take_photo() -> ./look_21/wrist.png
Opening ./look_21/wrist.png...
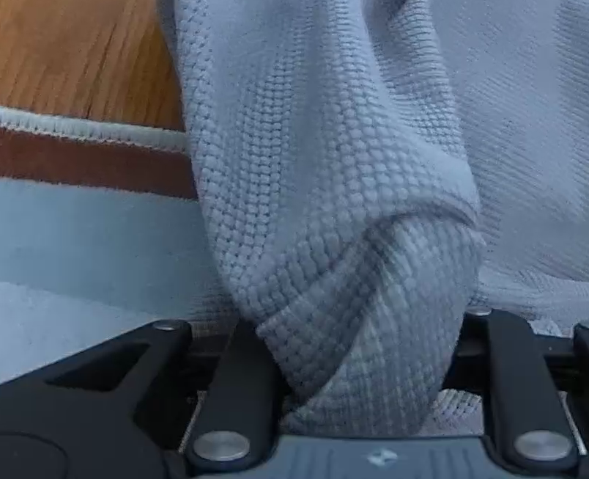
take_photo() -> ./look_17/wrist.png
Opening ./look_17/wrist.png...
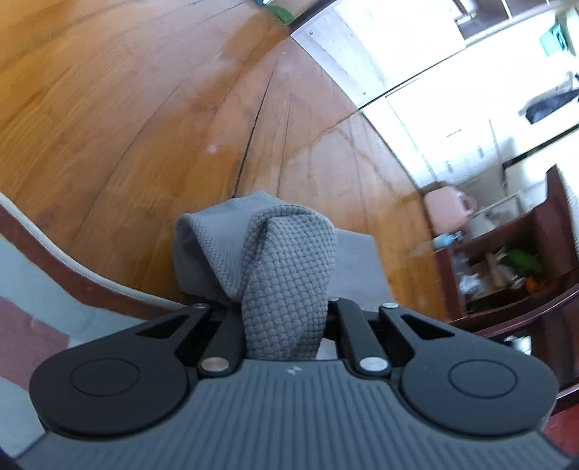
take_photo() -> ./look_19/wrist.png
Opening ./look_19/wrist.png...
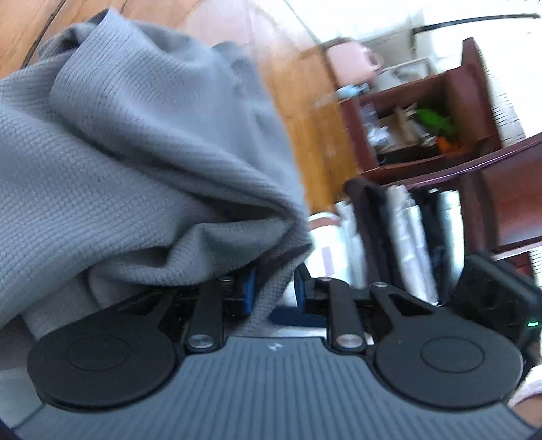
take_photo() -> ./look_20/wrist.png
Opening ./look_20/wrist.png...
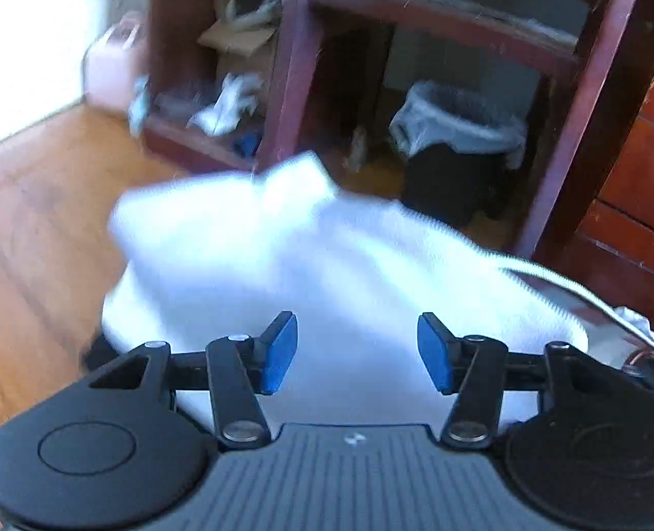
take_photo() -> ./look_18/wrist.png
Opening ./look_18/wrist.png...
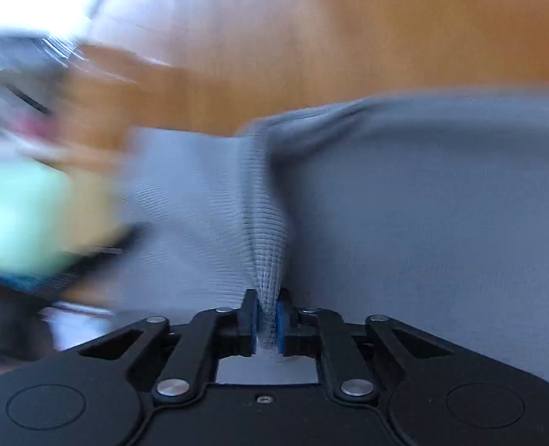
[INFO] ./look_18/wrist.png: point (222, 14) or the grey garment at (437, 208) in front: The grey garment at (437, 208)
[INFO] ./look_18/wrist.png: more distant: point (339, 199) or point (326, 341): Point (339, 199)
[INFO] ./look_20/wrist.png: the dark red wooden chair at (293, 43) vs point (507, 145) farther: Point (507, 145)
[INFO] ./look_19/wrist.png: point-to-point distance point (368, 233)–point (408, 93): 0.828 metres
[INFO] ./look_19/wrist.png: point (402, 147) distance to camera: 1.013 metres
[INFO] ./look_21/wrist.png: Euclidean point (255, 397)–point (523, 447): 0.038 metres
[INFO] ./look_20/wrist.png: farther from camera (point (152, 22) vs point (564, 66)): Point (152, 22)
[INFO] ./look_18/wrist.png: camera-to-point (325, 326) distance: 0.087 metres
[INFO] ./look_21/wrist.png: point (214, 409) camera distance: 0.075 metres
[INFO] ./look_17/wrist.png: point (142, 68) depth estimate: 0.275 metres
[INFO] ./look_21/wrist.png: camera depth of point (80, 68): 0.172 metres
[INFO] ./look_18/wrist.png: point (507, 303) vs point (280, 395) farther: Point (507, 303)
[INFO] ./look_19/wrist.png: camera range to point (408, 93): 0.915 metres
